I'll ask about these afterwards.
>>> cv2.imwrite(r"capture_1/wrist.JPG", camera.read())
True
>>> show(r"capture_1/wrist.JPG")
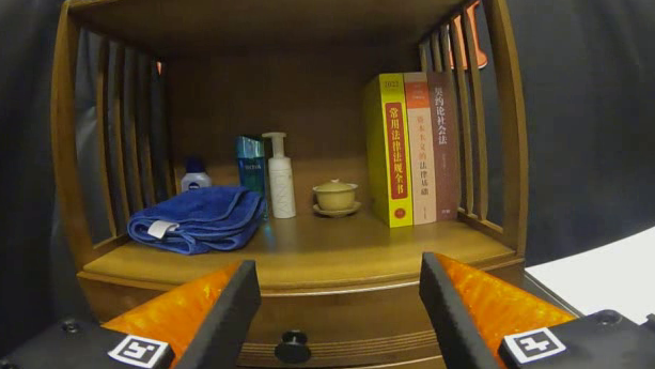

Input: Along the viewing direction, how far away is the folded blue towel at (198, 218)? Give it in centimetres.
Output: about 49.1 centimetres
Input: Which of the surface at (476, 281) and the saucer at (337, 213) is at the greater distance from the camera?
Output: the saucer at (337, 213)
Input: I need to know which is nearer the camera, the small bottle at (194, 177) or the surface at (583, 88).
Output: the small bottle at (194, 177)
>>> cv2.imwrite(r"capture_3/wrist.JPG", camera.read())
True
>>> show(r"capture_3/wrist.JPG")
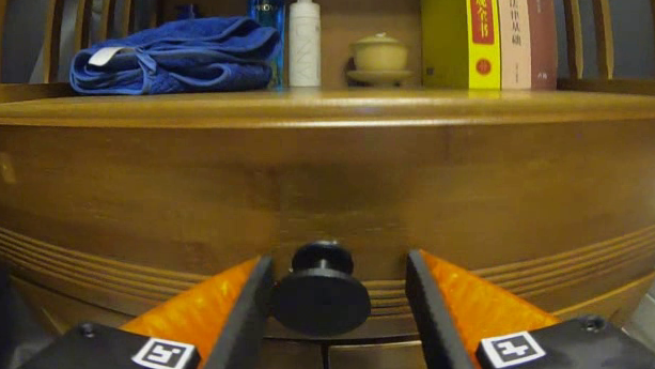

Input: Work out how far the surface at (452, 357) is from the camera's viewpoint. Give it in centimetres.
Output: about 8.0 centimetres
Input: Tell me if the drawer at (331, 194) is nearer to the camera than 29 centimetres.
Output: yep
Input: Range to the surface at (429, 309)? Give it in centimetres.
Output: about 11.1 centimetres
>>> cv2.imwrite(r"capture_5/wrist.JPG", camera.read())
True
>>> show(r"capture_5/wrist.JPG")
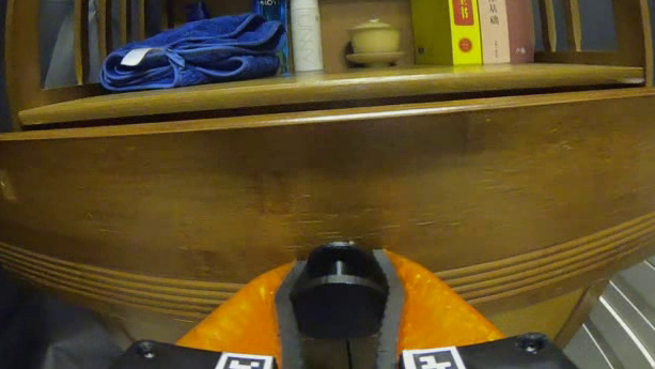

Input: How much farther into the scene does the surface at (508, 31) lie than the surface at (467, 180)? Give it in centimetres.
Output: about 19.5 centimetres
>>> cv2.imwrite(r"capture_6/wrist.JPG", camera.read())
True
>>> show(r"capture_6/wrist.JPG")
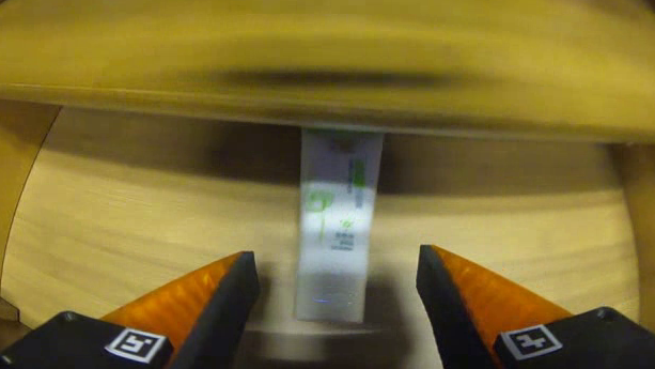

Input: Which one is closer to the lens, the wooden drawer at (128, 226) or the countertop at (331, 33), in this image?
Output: the countertop
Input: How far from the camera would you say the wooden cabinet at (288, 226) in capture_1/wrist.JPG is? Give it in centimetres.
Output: about 63.3 centimetres
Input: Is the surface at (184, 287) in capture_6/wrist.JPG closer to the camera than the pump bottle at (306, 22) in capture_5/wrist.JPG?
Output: yep
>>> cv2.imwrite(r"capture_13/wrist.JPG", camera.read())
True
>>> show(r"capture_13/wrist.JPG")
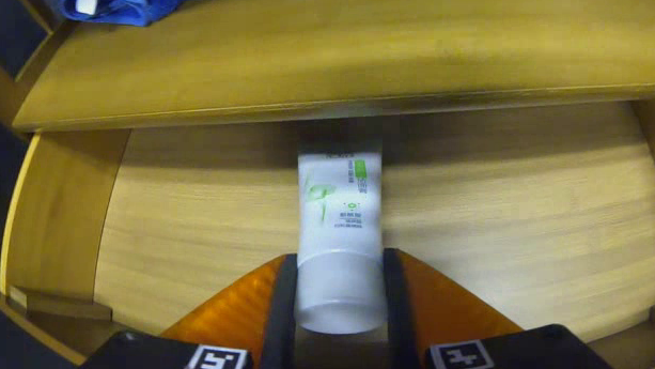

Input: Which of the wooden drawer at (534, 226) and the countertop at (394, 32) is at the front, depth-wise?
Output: the countertop
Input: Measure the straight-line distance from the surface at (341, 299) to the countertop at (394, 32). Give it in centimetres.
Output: about 14.2 centimetres
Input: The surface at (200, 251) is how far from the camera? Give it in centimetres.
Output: about 27.4 centimetres
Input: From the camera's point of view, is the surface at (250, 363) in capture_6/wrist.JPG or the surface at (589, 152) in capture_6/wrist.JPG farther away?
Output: the surface at (589, 152) in capture_6/wrist.JPG
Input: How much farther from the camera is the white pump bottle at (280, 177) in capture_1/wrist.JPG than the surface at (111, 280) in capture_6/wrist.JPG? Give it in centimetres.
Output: 48.0 centimetres
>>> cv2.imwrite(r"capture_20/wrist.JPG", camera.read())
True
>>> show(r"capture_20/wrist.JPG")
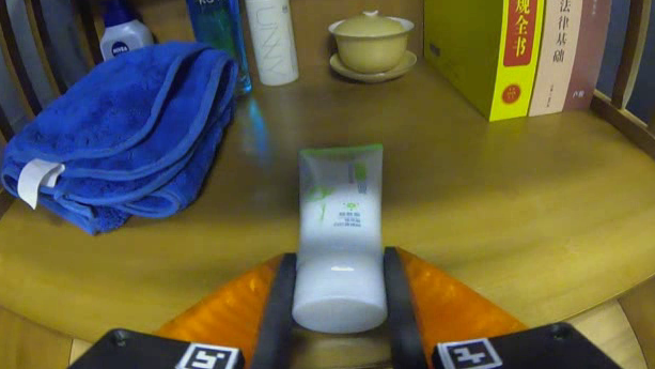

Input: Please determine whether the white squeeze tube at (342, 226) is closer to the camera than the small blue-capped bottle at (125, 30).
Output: yep
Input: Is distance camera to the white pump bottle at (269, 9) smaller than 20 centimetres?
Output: nope
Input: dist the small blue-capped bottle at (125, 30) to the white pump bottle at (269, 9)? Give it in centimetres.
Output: about 17.5 centimetres
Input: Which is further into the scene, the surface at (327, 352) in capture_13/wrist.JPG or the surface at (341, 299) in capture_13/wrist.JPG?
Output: the surface at (327, 352) in capture_13/wrist.JPG
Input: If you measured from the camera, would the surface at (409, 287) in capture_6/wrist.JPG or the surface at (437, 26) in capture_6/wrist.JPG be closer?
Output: the surface at (437, 26) in capture_6/wrist.JPG
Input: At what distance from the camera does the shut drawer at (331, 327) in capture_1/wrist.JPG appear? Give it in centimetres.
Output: about 38.2 centimetres
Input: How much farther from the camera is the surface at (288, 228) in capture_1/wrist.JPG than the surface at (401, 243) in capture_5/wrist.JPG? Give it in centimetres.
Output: 44.1 centimetres
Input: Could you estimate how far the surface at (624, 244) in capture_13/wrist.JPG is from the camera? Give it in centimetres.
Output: about 19.7 centimetres
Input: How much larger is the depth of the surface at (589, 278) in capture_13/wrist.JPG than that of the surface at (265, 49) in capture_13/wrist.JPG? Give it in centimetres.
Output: about 2.7 centimetres
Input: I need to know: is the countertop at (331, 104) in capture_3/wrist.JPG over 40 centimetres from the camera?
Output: nope
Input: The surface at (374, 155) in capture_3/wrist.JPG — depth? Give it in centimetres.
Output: about 15.9 centimetres
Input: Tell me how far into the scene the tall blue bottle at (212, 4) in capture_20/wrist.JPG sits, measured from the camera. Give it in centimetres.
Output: about 27.0 centimetres
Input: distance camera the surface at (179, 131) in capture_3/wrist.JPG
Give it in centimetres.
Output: about 15.6 centimetres
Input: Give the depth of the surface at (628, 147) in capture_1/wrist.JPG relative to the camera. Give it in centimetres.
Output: about 101.1 centimetres
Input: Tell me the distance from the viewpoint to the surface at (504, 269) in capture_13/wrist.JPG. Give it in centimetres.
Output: about 21.8 centimetres
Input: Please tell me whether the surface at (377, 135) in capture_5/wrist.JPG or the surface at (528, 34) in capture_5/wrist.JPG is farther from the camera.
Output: the surface at (528, 34) in capture_5/wrist.JPG
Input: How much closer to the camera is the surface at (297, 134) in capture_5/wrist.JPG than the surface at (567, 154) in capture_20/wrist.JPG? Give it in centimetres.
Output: 6.4 centimetres
